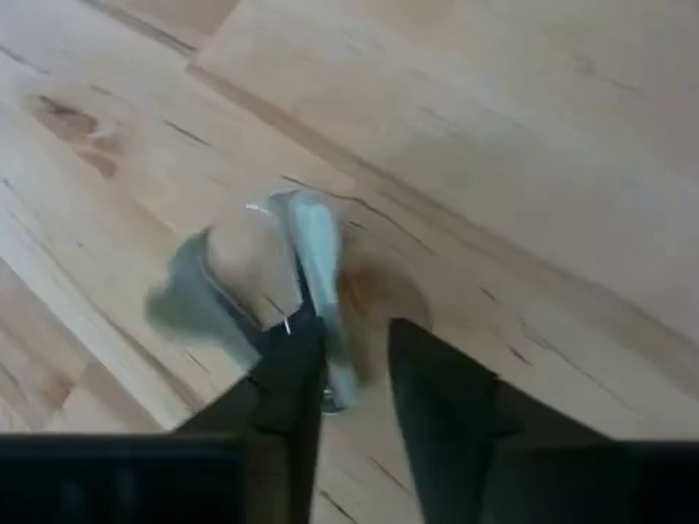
Should the hand be moved left or right to match up with the staple remover at (319,262)?
Answer: Left
In the wrist camera, up or down from the end effector centerline, how far is the staple remover at (319,262)? [cm]
Answer: 1.2 centimetres up
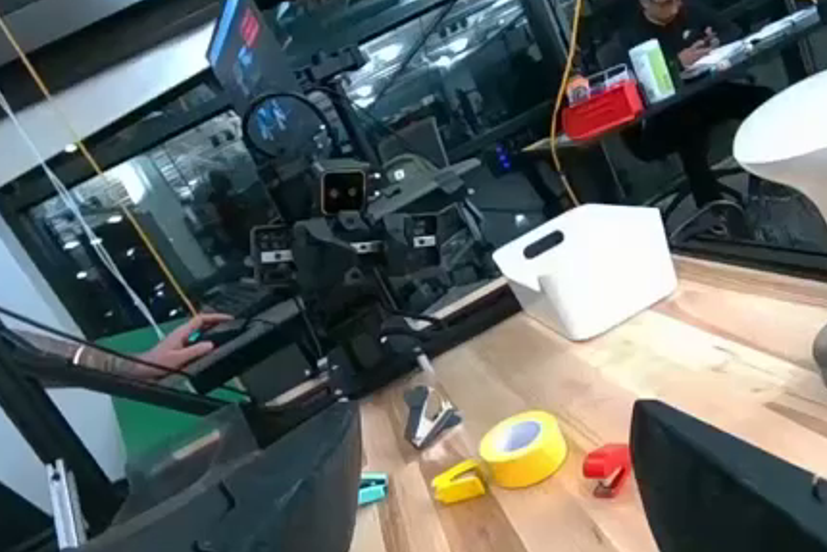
Should the hand be moved left or right to match up with the yellow roll at (524,449)?
Answer: Right
In the wrist camera, up or down from the end effector centerline, how far is the yellow roll at (524,449)? [cm]
Answer: 18.5 centimetres down
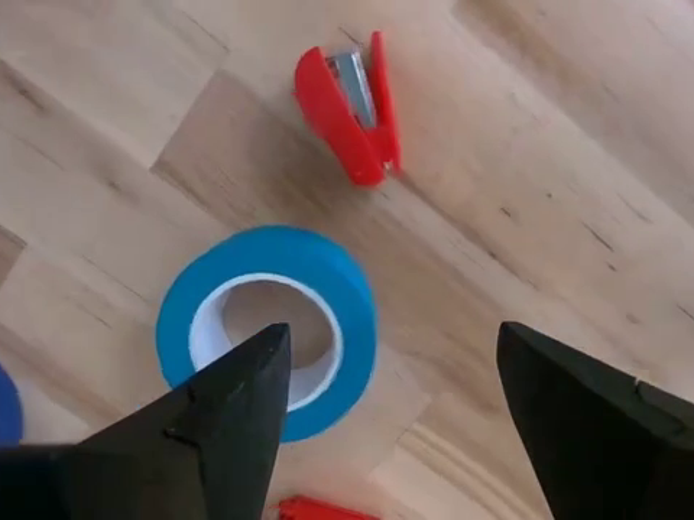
Should the hand be moved left or right to match up with the small red stapler at (352,94)?
Answer: Left
In the wrist camera, up or down from the end effector centerline, how far is the small red stapler at (352,94)? [cm]
Answer: 5.3 centimetres up
